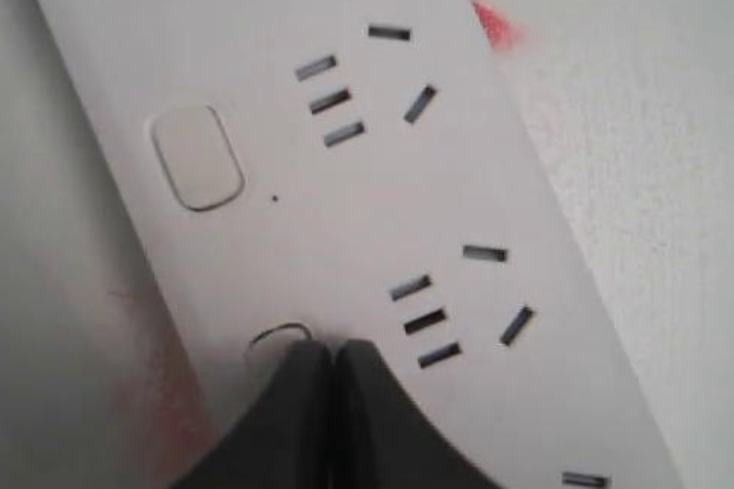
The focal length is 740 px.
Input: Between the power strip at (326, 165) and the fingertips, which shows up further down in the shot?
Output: the fingertips
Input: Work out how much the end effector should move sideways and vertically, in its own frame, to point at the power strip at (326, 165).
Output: left 0.1 cm; up 3.7 cm
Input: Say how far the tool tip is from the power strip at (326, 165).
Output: 4.6 cm
